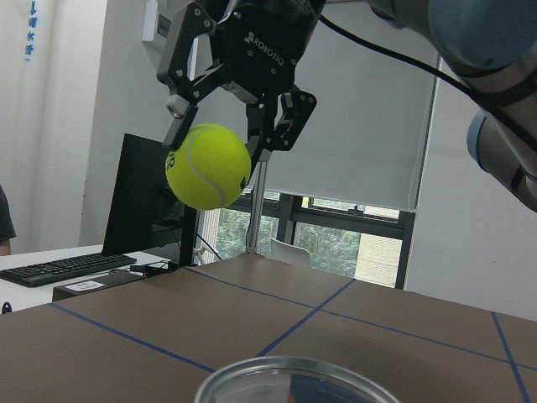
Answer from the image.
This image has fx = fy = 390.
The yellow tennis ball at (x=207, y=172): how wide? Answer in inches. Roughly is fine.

2 inches

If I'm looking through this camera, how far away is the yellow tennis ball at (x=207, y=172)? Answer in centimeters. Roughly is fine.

30 centimeters

